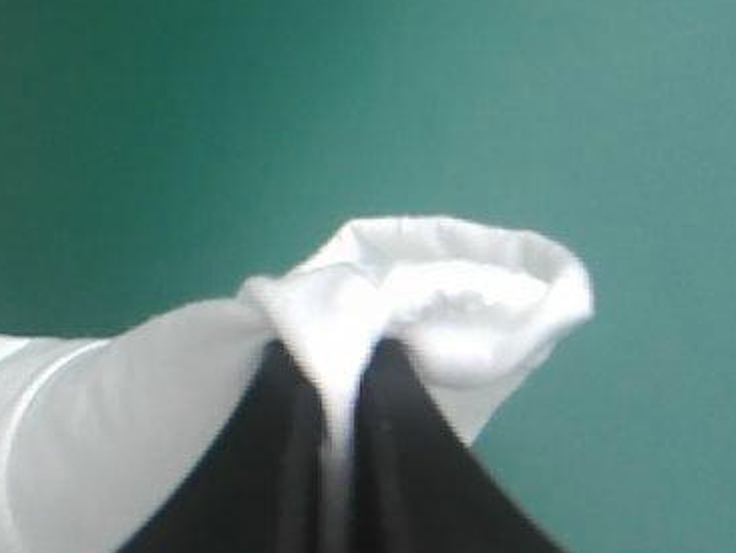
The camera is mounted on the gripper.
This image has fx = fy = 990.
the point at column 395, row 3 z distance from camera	33.6 cm
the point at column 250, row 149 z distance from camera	31.8 cm
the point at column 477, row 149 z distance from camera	31.7 cm
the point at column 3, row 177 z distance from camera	31.7 cm
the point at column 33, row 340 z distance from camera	28.5 cm
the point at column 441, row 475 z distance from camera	9.0 cm
